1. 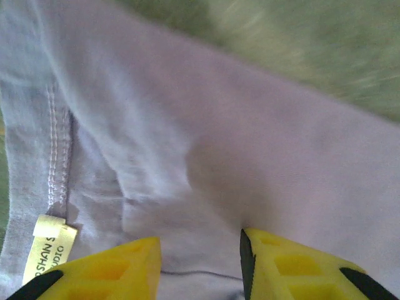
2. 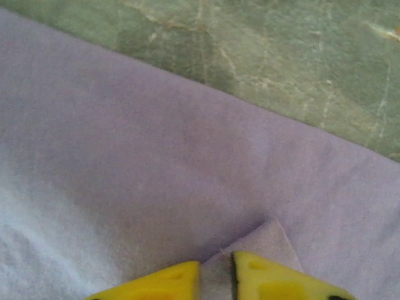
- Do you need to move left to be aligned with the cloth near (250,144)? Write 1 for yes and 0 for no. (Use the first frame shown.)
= 0
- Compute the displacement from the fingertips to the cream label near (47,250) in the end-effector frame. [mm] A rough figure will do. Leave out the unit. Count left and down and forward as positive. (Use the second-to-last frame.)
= 70, 18, 11
